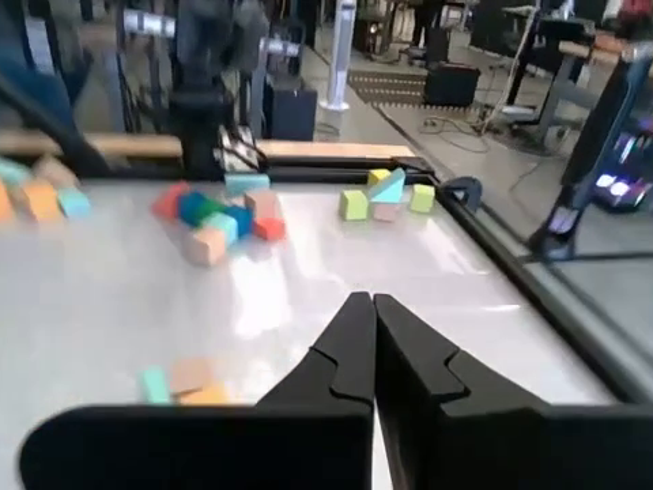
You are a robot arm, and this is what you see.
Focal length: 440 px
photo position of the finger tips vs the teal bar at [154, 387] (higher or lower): higher
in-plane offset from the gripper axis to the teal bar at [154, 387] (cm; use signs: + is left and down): (+14, +16)
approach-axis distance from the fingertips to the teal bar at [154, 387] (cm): 18
